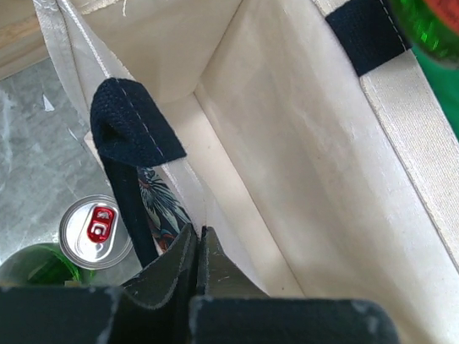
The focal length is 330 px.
To be in line with the navy strap at x=364, y=27, the fingertips should slide 8.3 centimetres to the right.
The lateral shift required before the jaws line up with the can at x=95, y=242 is 7.6 centimetres to the left.
From the look of it, the can at x=95, y=242 is 22.6 centimetres from the camera.
Looking down the gripper's axis, the fingertips are behind the navy strap at x=364, y=27 by 9.4 centimetres.
